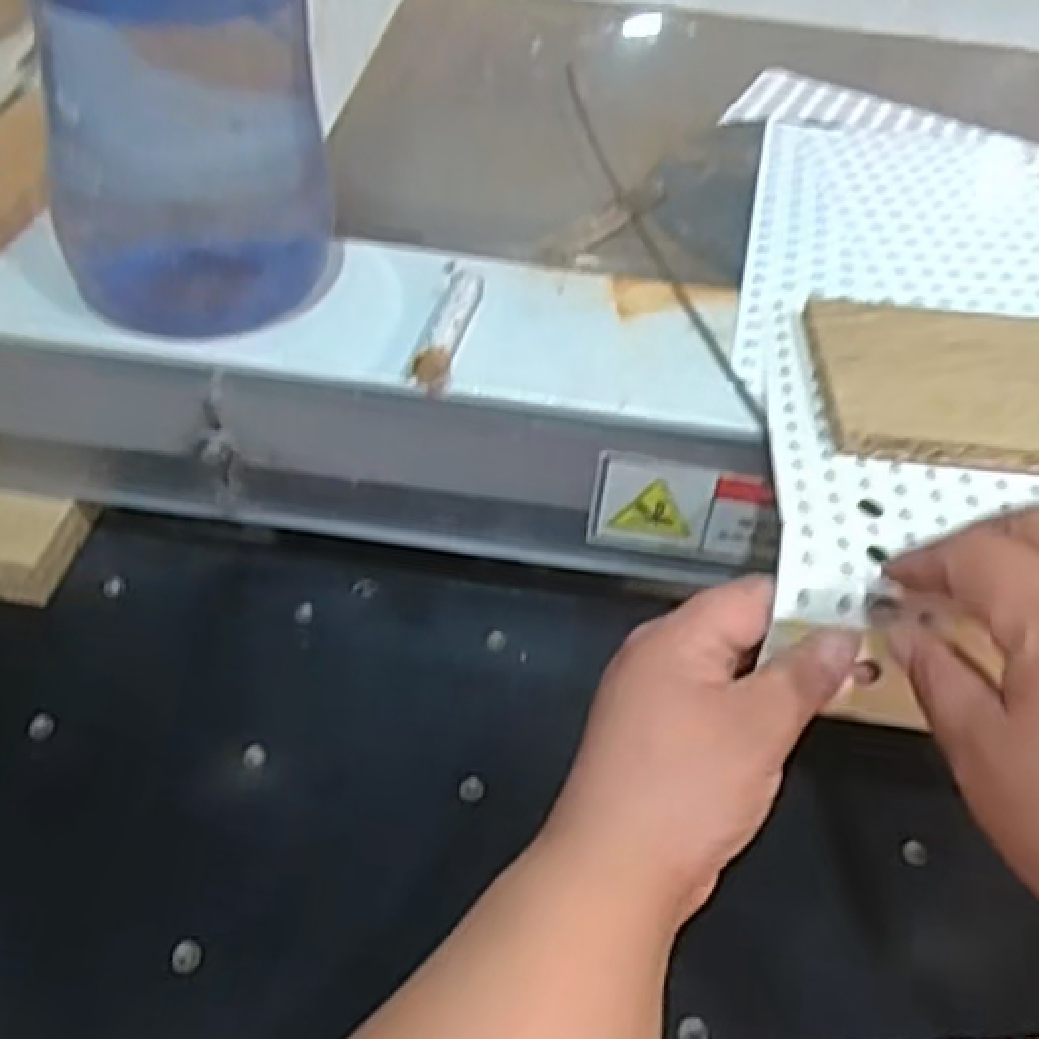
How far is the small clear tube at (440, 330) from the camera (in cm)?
46.7
